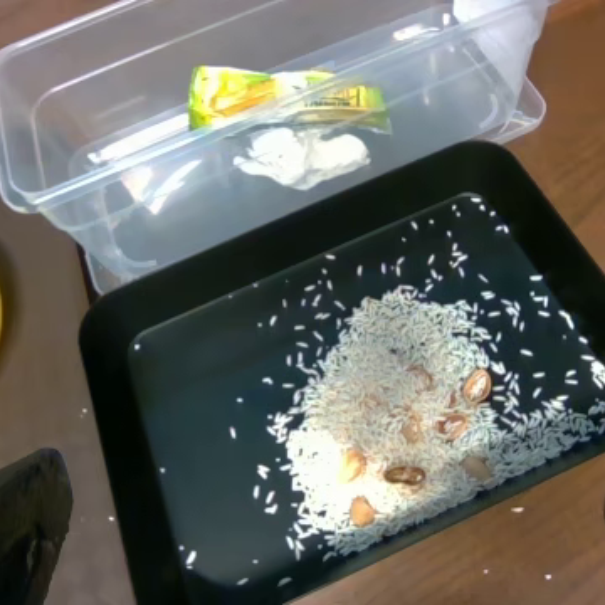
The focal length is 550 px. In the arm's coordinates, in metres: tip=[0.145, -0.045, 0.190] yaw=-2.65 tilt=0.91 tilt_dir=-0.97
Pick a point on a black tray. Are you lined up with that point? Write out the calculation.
Black tray: pixel (180, 341)
Spot straight below the gripper: (385, 550)
Offset right in the image ≈ -0.120 m
Offset up in the image ≈ 0.115 m
Image right, in the arm's axes = (cos(yaw), sin(yaw)) = (cos(-2.65), sin(-2.65)) = (-0.882, -0.472)
Image up, in the arm's axes = (-sin(yaw), cos(yaw)) = (0.472, -0.882)
Move = offset right × image right + offset up × image up = -0.120 × (-0.882, -0.472) + 0.115 × (0.472, -0.882) = (0.160, -0.045) m
Goal = tip + move = (0.145, -0.045) + (0.160, -0.045) = (0.305, -0.090) m
Distance to move = √(0.160² + (-0.045)²) = 0.166 m
Lined up (within 0.02 m)? 0.166 ≥ 0.02, so no
